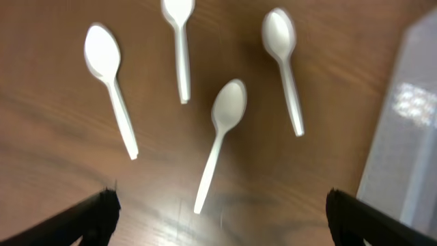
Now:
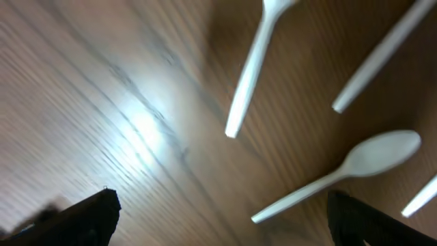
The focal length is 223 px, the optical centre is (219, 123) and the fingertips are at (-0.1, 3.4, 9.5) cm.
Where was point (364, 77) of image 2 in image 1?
[183, 66]
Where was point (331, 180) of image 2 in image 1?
[220, 143]
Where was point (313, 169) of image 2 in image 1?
[205, 145]
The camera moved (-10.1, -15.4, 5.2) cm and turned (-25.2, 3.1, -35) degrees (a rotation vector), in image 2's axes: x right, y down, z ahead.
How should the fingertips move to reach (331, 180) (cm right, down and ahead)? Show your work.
Same point in image 1: (220, 143)
Lens distortion: small
Corrected for the turn = (220, 143) rotated by (25.2, -3.1, 35) degrees = (227, 41)
Shift in y = 41 - 180 = -139 px
Pixels from centre = 41 - 123 = -82 px
Depth = (focal length * move down - pixels from centre * move ahead) / shift = (223 * (-15.4) - (-82) * 5.2) / (-139) = (-3434.2 - (-426.4)) / (-139) = -3007.8 / (-139) = 21.6 cm
Right of the camera = (x - centre x) * depth / focal length = (331 - 219) * 21.6 / 223 = 10.8 cm
Down from the camera = (y - centre y) * depth / focal length = (180 - 123) * 21.6 / 223 = 5.5 cm
Offset = (right, down, depth) - fingertips = (10.8, 5.5, 21.6) - (-0.1, 3.4, 9.5) = (10.9, 2.1, 12.1) cm
Is that point where the fingertips would close? no
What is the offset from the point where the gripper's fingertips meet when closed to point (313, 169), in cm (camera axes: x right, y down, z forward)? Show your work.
Same point in image 1: (205, 145)
Lens distortion: small
Corrected for the turn = (205, 145) rotated by (25.2, -3.1, 35) degrees = (212, 33)
Shift in y = 33 - 169 = -136 px
Pixels from centre = 33 - 123 = -90 px
Depth = (focal length * move down - pixels from centre * move ahead) / shift = (223 * (-15.4) - (-90) * 5.2) / (-136) = (-3434.2 - (-468)) / (-136) = -2966.2 / (-136) = 21.8 cm
Right of the camera = (x - centre x) * depth / focal length = (313 - 219) * 21.8 / 223 = 9.2 cm
Down from the camera = (y - centre y) * depth / focal length = (169 - 123) * 21.8 / 223 = 4.5 cm
Offset = (right, down, depth) - fingertips = (9.2, 4.5, 21.8) - (-0.1, 3.4, 9.5) = (9.3, 1.1, 12.3) cm
Is that point where the fingertips would close? no
